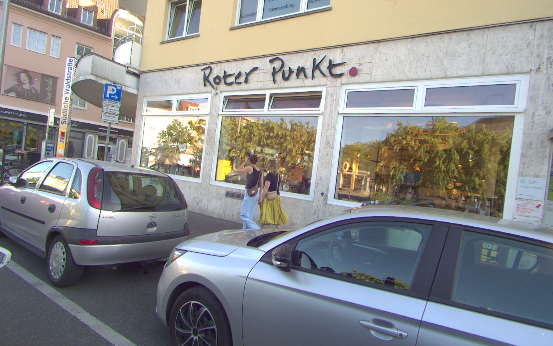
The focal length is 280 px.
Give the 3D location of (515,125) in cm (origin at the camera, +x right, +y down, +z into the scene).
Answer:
(500, -112, 598)

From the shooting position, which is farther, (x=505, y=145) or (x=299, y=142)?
(x=299, y=142)

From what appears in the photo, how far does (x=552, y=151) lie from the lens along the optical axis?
179 inches

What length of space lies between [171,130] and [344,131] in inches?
290

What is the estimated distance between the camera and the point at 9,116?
2083cm

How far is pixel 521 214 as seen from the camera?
15.5 feet

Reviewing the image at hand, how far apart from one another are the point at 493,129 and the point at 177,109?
968 cm

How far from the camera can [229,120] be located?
8559mm

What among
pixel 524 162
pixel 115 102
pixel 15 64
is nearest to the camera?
pixel 524 162

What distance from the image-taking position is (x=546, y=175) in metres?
4.57

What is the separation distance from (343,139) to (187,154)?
5414 millimetres

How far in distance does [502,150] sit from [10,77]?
29191 mm

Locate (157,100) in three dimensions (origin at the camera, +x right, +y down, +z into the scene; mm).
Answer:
(-4114, -2636, 9717)

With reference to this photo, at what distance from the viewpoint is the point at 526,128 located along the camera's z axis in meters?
4.75

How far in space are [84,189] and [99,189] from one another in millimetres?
165

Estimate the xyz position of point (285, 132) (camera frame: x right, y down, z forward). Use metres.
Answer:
(0.47, -2.78, 17.05)

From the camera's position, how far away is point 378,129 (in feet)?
36.7

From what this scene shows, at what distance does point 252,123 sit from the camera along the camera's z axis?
15.3 metres

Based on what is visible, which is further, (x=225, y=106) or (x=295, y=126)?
(x=295, y=126)

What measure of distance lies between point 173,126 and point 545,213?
11066mm

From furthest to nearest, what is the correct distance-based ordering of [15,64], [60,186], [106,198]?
[15,64], [60,186], [106,198]

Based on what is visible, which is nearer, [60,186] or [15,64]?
[60,186]

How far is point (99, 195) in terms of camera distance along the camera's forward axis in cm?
327
